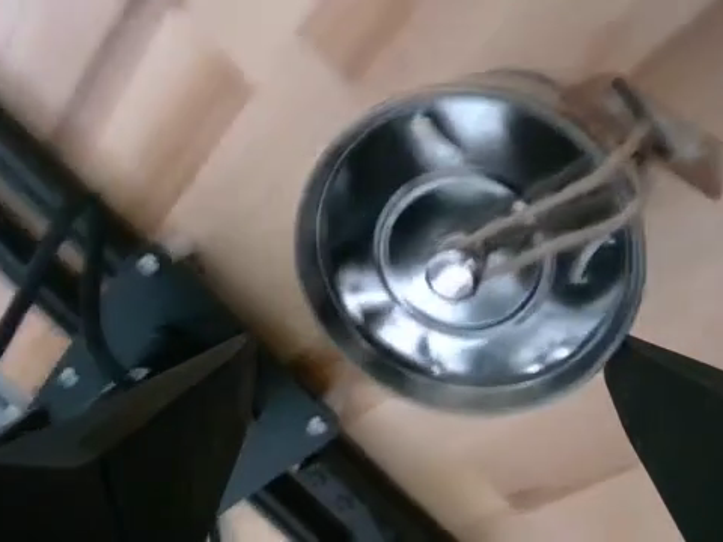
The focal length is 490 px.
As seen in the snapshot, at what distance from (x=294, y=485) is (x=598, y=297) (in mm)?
232

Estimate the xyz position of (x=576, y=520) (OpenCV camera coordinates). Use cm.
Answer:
(10.7, 12.4, 23.4)

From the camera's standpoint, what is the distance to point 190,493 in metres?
0.079

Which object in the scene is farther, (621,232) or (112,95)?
(112,95)

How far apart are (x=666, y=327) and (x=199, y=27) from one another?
219mm

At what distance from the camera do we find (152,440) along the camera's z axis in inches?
2.72

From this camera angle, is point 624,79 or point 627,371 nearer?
point 627,371

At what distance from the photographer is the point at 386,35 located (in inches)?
6.89

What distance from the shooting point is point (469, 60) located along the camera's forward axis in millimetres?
169

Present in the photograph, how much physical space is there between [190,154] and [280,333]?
9.4 cm

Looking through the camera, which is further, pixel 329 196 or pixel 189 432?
pixel 329 196

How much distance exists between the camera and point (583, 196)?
0.093m

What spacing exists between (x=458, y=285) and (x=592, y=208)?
3.1cm

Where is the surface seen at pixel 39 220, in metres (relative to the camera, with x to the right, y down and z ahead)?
(-0.163, -0.026, 0.257)

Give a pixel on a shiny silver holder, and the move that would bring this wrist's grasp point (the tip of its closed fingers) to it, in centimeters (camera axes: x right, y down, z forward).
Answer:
(472,241), offset (0.6, -2.6, -0.6)

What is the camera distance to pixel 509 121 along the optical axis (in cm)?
9.3

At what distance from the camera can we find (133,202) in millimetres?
245

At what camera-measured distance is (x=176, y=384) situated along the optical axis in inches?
3.16
